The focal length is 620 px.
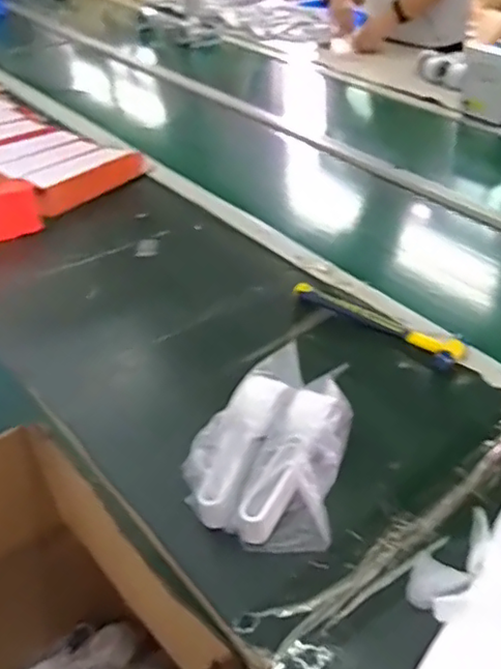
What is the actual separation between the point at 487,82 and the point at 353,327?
85.4cm

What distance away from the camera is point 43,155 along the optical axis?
1146 mm

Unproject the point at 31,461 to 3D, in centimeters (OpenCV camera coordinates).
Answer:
(-27.6, 16.3, 82.7)

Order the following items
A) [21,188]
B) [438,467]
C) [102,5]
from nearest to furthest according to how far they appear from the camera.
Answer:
[438,467] < [21,188] < [102,5]

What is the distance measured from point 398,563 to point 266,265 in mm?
522

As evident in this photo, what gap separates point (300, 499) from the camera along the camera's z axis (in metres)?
0.582

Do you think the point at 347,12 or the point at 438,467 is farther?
the point at 347,12

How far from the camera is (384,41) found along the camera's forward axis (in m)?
1.813

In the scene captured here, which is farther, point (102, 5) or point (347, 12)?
point (102, 5)

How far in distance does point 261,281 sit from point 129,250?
8.95 inches

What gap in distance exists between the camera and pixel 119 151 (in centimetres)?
112.4

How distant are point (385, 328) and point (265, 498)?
31.6 centimetres

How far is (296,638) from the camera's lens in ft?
1.581

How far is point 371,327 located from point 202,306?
23.4cm

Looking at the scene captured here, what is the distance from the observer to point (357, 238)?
2.154 m

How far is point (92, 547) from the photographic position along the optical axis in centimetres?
83.8

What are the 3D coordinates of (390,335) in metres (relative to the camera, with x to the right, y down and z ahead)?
(0.177, 0.001, 0.764)

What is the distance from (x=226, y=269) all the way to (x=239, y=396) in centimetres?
35.6

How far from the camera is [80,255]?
98.6cm

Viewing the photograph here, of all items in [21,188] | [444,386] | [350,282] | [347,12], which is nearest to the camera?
[444,386]

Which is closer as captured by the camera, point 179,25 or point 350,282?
point 350,282

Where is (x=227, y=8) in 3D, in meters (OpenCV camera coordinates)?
(-0.066, -1.032, 2.025)

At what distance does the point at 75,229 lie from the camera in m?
1.049
